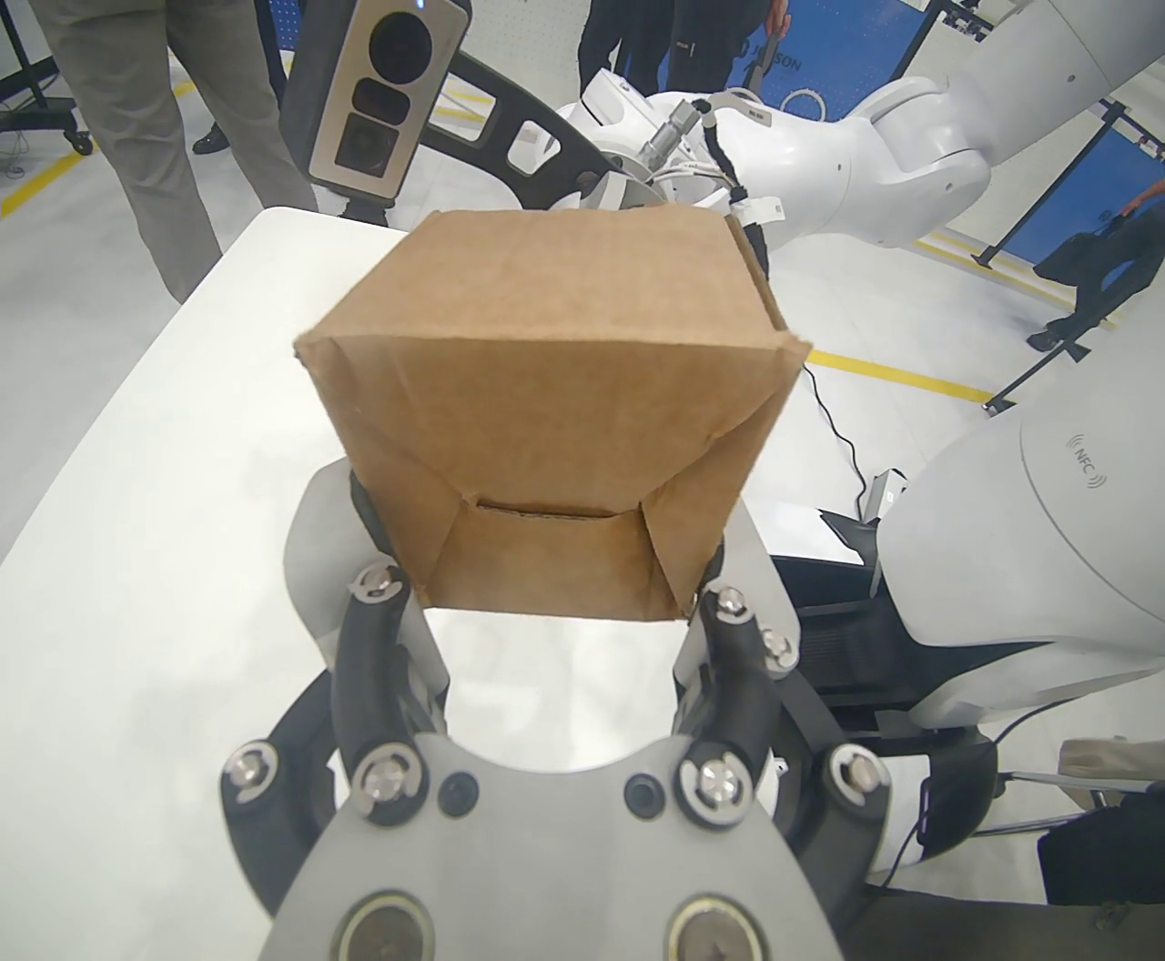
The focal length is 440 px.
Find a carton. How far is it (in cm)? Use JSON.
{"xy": [546, 362], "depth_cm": 6.9}
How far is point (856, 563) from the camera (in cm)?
76.6
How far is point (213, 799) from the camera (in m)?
0.244
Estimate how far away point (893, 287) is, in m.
2.369
